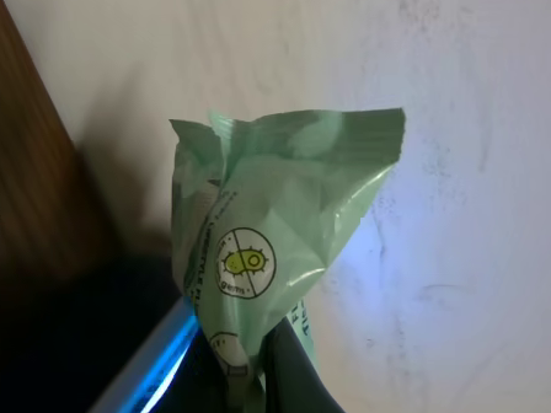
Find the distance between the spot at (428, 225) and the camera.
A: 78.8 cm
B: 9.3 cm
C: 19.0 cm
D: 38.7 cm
C: 19.0 cm

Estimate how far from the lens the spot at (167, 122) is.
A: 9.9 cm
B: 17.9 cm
B: 17.9 cm

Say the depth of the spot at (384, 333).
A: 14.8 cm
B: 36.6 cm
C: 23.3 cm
C: 23.3 cm

